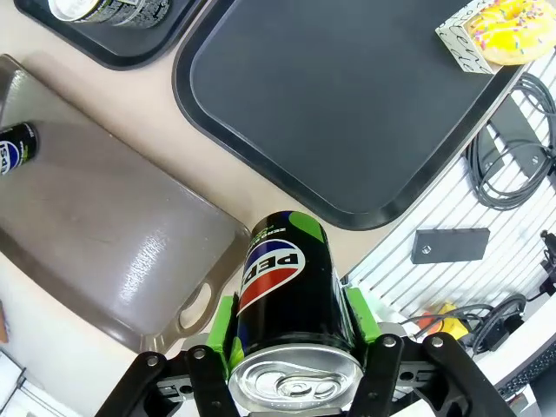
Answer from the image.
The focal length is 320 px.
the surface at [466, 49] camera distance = 8.4 inches
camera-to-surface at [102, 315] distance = 15.7 inches
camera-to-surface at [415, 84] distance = 10.3 inches
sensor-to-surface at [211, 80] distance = 10.5 inches
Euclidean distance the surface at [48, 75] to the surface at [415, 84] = 15.3 inches
